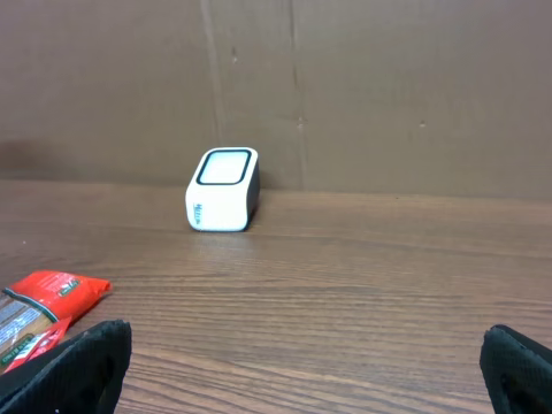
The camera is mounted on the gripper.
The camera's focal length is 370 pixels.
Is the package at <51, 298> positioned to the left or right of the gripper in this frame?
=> left
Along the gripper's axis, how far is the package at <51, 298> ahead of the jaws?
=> 8.7 in
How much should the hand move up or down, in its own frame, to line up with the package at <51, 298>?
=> 6.4 in down
